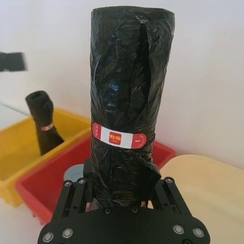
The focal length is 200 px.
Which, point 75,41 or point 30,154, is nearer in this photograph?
point 75,41

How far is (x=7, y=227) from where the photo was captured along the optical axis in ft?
1.075

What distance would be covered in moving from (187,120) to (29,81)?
470mm

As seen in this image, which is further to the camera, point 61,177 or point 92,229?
point 61,177

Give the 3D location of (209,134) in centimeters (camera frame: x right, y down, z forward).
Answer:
(15.4, 2.2, 36.3)

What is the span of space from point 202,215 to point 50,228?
31.8cm

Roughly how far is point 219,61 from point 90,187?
0.868 ft

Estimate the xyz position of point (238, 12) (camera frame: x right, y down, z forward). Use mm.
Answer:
(147, -138, 260)

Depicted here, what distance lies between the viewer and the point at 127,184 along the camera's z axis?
133mm

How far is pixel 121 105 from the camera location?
0.105 metres

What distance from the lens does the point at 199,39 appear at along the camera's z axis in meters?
0.300

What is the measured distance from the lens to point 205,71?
0.318m

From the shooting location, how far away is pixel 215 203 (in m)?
0.364

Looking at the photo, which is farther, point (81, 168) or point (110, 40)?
point (81, 168)

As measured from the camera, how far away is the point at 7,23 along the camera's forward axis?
0.526 metres

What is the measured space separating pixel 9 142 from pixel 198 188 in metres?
0.437

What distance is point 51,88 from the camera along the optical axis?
547 millimetres

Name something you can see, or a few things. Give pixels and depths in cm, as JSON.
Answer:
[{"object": "garbage bag", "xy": [131, 76], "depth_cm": 9.7}]
